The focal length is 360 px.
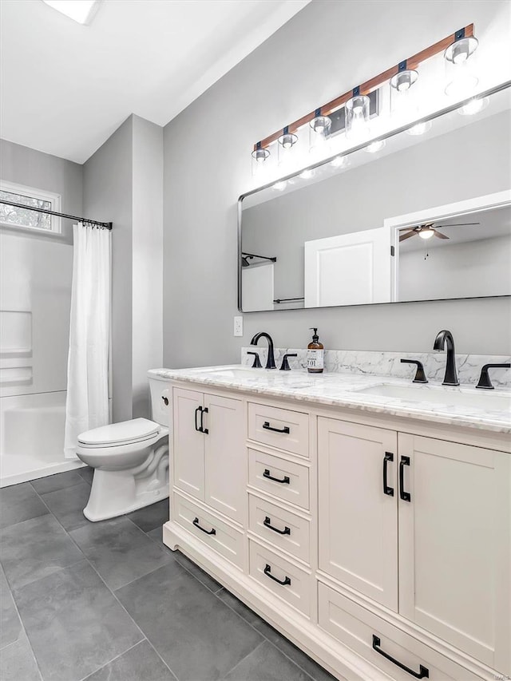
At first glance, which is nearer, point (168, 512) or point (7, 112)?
point (168, 512)

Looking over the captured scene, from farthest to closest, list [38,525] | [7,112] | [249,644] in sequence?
[7,112] → [38,525] → [249,644]

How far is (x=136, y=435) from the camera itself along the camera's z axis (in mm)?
2113

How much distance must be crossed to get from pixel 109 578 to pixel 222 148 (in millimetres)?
2463

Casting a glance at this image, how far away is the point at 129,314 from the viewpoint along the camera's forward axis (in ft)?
9.11

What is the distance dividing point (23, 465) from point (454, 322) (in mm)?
3065

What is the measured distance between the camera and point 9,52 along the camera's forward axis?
2.19 m

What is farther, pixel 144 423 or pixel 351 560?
pixel 144 423

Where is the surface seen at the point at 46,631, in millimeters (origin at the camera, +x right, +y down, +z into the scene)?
(-747, 1042, 1289)

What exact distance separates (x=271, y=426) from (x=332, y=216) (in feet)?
3.43

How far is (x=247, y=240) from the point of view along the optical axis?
2.15m

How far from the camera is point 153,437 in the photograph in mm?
2195

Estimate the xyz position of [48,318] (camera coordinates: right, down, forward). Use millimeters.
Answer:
(-1841, -199, 3203)

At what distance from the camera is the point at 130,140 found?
9.20ft

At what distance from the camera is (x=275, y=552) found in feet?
4.16

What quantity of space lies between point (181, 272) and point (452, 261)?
1903 millimetres

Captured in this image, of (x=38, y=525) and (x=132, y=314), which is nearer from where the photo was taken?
(x=38, y=525)

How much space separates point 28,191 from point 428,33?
3.34 metres

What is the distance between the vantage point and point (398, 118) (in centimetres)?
147

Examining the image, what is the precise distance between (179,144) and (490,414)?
2783 mm

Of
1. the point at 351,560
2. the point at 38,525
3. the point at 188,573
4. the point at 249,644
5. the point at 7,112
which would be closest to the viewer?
the point at 351,560

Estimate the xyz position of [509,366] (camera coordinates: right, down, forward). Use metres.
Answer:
(0.80, 0.08, 1.14)

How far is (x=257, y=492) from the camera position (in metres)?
1.32
